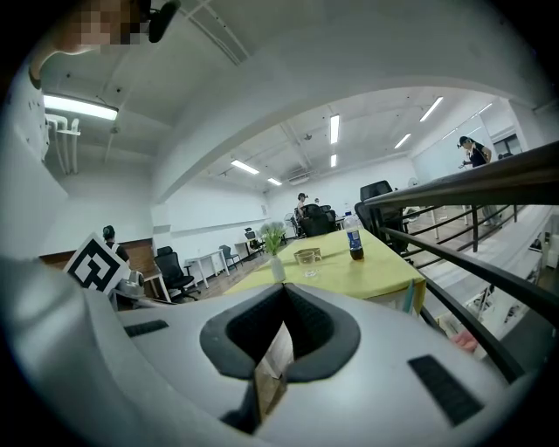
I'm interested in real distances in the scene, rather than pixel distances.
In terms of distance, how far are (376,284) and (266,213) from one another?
638.6 centimetres

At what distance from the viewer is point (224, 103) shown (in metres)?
1.354

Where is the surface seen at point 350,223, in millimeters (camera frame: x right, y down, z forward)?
(317, 24, 571)

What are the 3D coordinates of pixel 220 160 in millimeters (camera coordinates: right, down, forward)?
(-1805, -1712, 3441)

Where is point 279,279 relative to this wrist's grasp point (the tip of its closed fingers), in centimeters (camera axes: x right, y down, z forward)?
(-0.9, 23.5, 47.9)

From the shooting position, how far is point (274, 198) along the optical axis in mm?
6517

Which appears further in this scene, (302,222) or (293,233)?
(293,233)

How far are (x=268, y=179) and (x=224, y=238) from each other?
2889mm

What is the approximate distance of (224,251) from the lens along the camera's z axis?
3.867m

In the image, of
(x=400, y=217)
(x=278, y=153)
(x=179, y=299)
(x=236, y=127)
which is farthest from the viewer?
(x=278, y=153)

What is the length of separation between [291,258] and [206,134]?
192.2 cm

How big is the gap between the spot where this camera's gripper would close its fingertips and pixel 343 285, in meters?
0.412

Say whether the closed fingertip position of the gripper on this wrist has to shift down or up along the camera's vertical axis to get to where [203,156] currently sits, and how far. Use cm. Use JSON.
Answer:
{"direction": "up", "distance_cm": 90.0}

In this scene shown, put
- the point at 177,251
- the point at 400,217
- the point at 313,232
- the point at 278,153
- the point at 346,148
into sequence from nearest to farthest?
the point at 400,217
the point at 313,232
the point at 177,251
the point at 278,153
the point at 346,148

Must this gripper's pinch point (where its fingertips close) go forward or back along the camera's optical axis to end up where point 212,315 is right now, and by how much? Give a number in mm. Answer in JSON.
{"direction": "back", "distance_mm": 53}

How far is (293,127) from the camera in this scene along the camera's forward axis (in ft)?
10.793

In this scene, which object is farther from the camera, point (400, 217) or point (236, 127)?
point (236, 127)

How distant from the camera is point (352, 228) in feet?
1.851

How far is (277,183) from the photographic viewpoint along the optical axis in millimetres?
5821

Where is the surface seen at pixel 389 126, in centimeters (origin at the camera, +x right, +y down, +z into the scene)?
(401.5, -346.6, 345.4)

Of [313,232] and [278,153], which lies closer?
[313,232]

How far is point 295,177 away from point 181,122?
16.668 ft

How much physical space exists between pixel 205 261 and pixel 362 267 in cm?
384.5

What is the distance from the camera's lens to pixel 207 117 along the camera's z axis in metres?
1.470

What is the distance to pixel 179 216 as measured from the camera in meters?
2.848

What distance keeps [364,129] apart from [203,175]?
18.889ft

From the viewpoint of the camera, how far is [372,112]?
2714 millimetres
